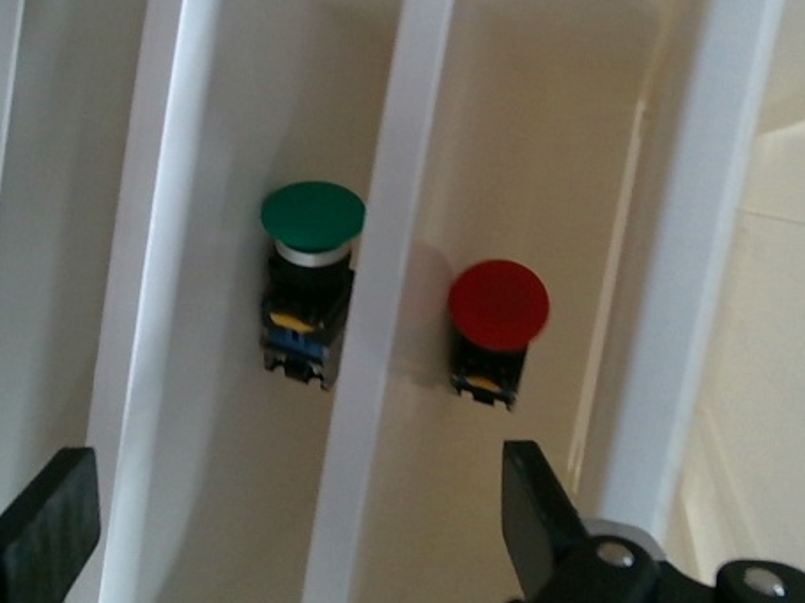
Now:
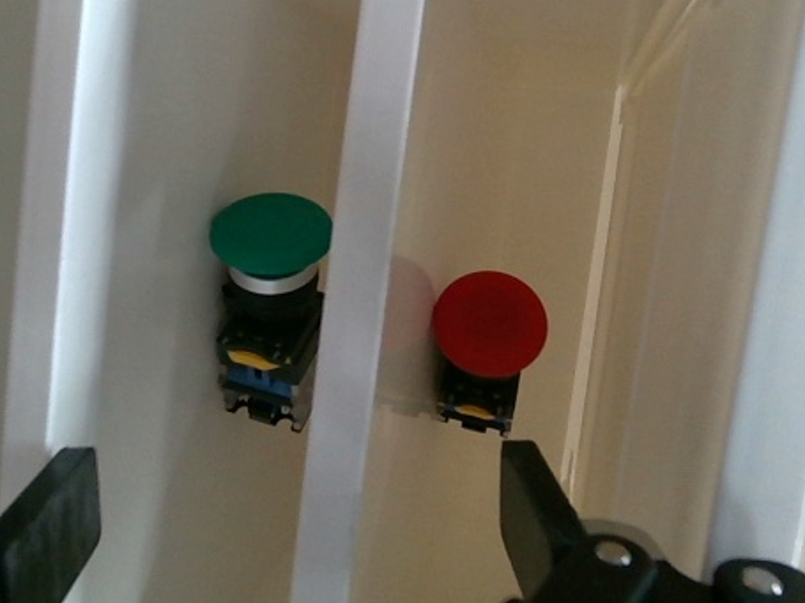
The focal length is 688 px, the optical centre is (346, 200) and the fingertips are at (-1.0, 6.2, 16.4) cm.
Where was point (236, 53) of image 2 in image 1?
[289, 64]
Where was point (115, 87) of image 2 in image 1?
[198, 89]
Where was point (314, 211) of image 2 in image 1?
[350, 198]
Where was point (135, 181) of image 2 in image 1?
[208, 164]
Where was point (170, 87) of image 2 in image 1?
[238, 90]
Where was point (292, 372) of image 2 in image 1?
[324, 335]
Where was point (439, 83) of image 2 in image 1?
[457, 101]
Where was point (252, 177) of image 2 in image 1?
[299, 166]
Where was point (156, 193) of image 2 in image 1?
[222, 177]
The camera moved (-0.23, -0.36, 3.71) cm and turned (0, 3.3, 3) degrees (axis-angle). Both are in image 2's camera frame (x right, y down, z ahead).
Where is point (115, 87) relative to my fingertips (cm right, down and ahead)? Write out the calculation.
Match in image 1: (198, 89)
Lens distortion: small
Without the rotation = (198, 89) rotated by (0, -3.3, -3) degrees = (150, 96)
Shift in x = 150 − 115 = 35 px
Pixels from centre = 150 − 346 = -196 px
Depth = (focal length × move right − pixels from centre × move ahead) ÷ shift = (688 × (-0.23) − (-196) × 3.71) ÷ 35 = (-158.24 − (-727.16)) ÷ 35 = 568.92 ÷ 35 = 16.3 cm
Right of the camera = (x − centre x) × depth ÷ focal length = (115 − 346) × 16.3 ÷ 688 = -5.5 cm
Down from the camera = (y − centre y) × depth ÷ focal length = (87 − 200) × 16.3 ÷ 688 = -2.7 cm
From the fingertips = (right, down, depth) − fingertips = (-5.5, -2.7, 16.3) − (-1.0, 6.2, 16.4) = (-4.5, -8.9, -0.1) cm
If I closed now, would that point be between the fingertips? no
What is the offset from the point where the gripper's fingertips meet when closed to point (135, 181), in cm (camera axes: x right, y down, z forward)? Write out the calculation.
Match in image 1: (208, 164)
Lens distortion: small
Without the rotation = (208, 164) rotated by (0, -3.3, -3) degrees = (165, 172)
Shift in x = 165 − 135 = 30 px
Pixels from centre = 165 − 346 = -181 px
Depth = (focal length × move right − pixels from centre × move ahead) ÷ shift = (688 × (-0.23) − (-181) × 3.71) ÷ 30 = (-158.24 − (-671.51)) ÷ 30 = 513.27 ÷ 30 = 17.1 cm
Right of the camera = (x − centre x) × depth ÷ focal length = (135 − 346) × 17.1 ÷ 688 = -5.2 cm
Down from the camera = (y − centre y) × depth ÷ focal length = (181 − 200) × 17.1 ÷ 688 = -0.5 cm
From the fingertips = (right, down, depth) − fingertips = (-5.2, -0.5, 17.1) − (-1.0, 6.2, 16.4) = (-4.2, -6.7, 0.7) cm
If I closed now, would that point be between the fingertips? no
